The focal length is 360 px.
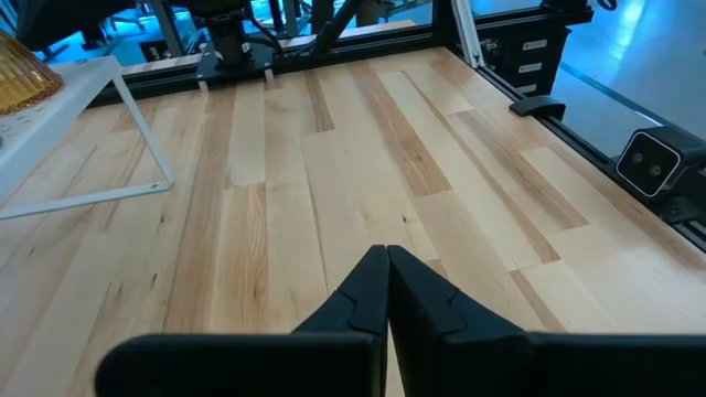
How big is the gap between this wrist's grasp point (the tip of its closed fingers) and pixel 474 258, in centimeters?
20.2

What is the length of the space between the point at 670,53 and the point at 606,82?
759mm

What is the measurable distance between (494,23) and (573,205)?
1.604ft

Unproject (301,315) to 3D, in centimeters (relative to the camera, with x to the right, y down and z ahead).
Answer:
(-4.0, 8.5, 26.6)

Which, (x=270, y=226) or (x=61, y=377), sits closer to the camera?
(x=61, y=377)

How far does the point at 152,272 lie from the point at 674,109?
8.863 feet

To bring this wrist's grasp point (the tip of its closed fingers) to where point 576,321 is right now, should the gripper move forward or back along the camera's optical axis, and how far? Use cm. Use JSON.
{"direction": "forward", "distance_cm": 13.2}

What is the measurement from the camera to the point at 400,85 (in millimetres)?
554

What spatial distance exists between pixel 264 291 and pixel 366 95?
0.358 m

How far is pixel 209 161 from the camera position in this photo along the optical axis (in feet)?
1.450

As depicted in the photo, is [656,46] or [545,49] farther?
[656,46]

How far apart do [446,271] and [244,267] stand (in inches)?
6.65

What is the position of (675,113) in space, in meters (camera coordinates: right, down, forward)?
(1.822, -0.506, 2.011)

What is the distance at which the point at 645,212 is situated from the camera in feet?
1.010

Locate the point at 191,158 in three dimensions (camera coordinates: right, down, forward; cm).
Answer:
(-20.9, -5.6, 45.3)

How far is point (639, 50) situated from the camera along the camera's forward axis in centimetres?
267.8

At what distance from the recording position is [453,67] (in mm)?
590

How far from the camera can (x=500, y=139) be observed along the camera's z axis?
41.5 centimetres

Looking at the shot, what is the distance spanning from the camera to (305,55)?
2.084ft

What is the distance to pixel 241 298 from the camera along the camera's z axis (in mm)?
283

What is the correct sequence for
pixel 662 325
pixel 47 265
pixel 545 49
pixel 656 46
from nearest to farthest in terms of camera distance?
1. pixel 662 325
2. pixel 47 265
3. pixel 545 49
4. pixel 656 46

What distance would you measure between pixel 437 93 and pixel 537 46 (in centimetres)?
32.5

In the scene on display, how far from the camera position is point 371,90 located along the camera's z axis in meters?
0.550

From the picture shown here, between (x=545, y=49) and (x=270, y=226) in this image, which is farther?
(x=545, y=49)

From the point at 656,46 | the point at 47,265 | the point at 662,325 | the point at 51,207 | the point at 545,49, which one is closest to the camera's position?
the point at 662,325

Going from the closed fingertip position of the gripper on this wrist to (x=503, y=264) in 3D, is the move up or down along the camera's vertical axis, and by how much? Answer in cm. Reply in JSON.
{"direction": "down", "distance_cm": 3.0}

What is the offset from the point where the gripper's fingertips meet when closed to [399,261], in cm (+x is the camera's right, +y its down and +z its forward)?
(0.1, -0.4, -1.7)
